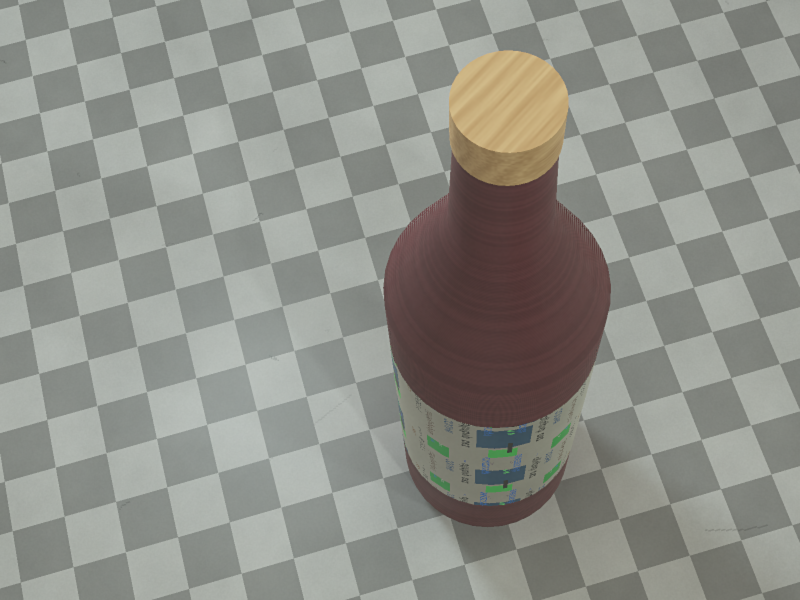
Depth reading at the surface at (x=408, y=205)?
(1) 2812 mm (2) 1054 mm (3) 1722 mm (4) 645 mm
4

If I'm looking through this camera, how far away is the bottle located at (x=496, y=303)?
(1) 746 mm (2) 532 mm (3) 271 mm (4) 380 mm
4

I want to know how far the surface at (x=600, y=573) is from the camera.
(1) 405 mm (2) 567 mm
2

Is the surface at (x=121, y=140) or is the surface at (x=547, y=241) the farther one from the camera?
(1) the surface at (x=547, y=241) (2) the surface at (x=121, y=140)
2

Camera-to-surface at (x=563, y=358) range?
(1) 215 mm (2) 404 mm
2

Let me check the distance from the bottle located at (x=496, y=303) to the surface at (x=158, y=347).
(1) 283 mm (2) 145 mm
1

